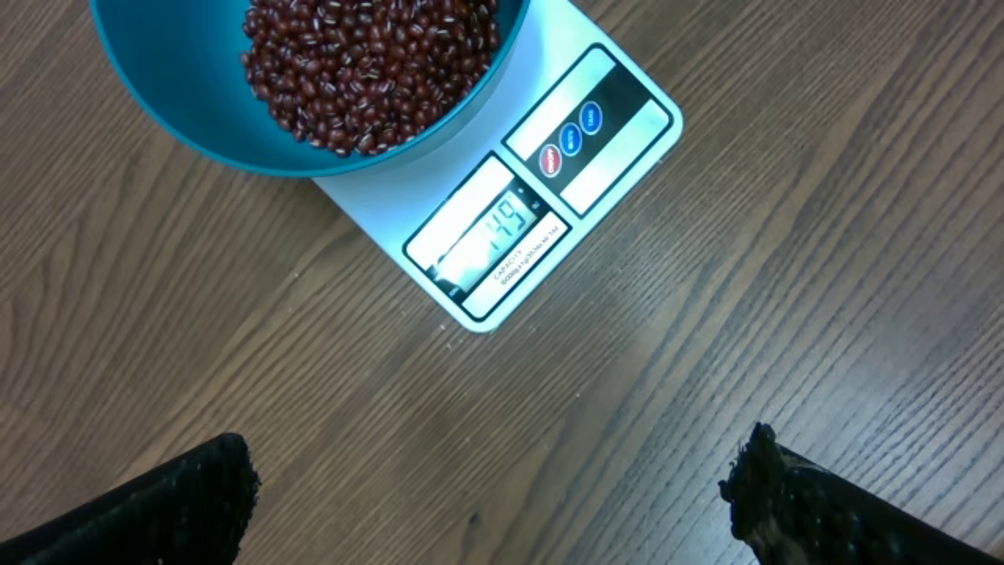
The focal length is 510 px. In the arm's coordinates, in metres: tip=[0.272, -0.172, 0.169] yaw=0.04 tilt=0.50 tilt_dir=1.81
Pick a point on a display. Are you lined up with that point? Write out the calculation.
Display: pixel (510, 218)
Spot straight below the gripper: (538, 359)
Gap right in the picture: about -0.014 m
Gap up in the picture: about 0.072 m
Picture right, in the arm's axes = (cos(yaw), sin(yaw)) = (cos(0.04), sin(0.04)) = (0.999, 0.040)
Picture up, in the arm's axes = (-sin(yaw), cos(yaw)) = (-0.040, 0.999)
Move = gap right * picture right + gap up * picture up = -0.014 * (0.999, 0.040) + 0.072 * (-0.040, 0.999) = (-0.017, 0.071) m
New position = tip + move = (0.272, -0.172) + (-0.017, 0.071) = (0.255, -0.101) m
Distance to move = sqrt((-0.017)^2 + 0.071^2) = 0.073 m
Lined up (within 0.02 m)? 0.073 >= 0.02, so no
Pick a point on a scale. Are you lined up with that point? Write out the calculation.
Scale: pixel (479, 211)
Spot straight below the gripper: (538, 359)
Gap right in the picture: about -0.029 m
Gap up in the picture: about 0.075 m
Picture right, in the arm's axes = (cos(yaw), sin(yaw)) = (cos(0.04), sin(0.04)) = (0.999, 0.040)
Picture up, in the arm's axes = (-sin(yaw), cos(yaw)) = (-0.040, 0.999)
Move = gap right * picture right + gap up * picture up = -0.029 * (0.999, 0.040) + 0.075 * (-0.040, 0.999) = (-0.032, 0.074) m
New position = tip + move = (0.272, -0.172) + (-0.032, 0.074) = (0.240, -0.098) m
Distance to move = sqrt((-0.032)^2 + 0.074^2) = 0.081 m
Lined up (within 0.02 m)? 0.081 >= 0.02, so no
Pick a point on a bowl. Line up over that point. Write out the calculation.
Bowl: pixel (176, 41)
Spot straight below the gripper: (538, 359)
Gap right in the picture: about -0.153 m
Gap up in the picture: about 0.140 m
Picture right, in the arm's axes = (cos(yaw), sin(yaw)) = (cos(0.04), sin(0.04)) = (0.999, 0.040)
Picture up, in the arm's axes = (-sin(yaw), cos(yaw)) = (-0.040, 0.999)
Move = gap right * picture right + gap up * picture up = -0.153 * (0.999, 0.040) + 0.140 * (-0.040, 0.999) = (-0.158, 0.134) m
New position = tip + move = (0.272, -0.172) + (-0.158, 0.134) = (0.114, -0.038) m
Distance to move = sqrt((-0.158)^2 + 0.134^2) = 0.207 m
Lined up before moving (within 0.02 m)? 0.207 >= 0.02, so no
